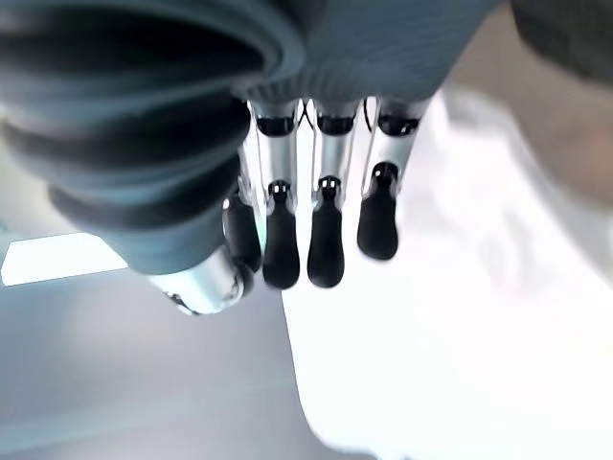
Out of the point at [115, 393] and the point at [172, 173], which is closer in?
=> The point at [172, 173].
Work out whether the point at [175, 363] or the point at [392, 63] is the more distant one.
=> The point at [175, 363].
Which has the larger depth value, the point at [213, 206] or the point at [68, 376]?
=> The point at [68, 376].
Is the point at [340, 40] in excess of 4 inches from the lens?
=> No.
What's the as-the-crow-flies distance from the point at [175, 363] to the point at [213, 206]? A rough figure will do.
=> 40 inches.
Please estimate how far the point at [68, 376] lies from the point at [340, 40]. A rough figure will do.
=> 48 inches.
